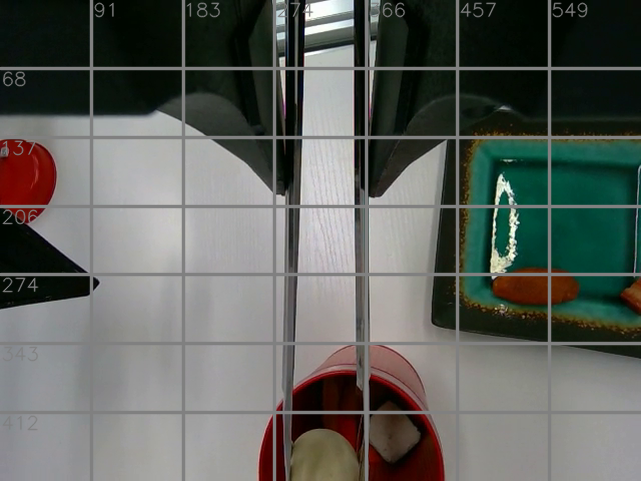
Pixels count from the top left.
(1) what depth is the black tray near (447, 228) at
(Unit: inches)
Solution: 13.9 inches
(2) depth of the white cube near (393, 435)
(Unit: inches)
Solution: 13.0 inches
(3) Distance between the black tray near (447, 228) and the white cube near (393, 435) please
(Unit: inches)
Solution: 7.3 inches
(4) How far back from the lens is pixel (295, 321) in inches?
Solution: 15.3 inches
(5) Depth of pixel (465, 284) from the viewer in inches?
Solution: 13.7 inches
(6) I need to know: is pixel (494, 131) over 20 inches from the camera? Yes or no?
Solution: No
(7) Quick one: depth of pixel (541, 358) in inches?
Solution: 13.3 inches
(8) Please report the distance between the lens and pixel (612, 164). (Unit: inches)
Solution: 13.4 inches
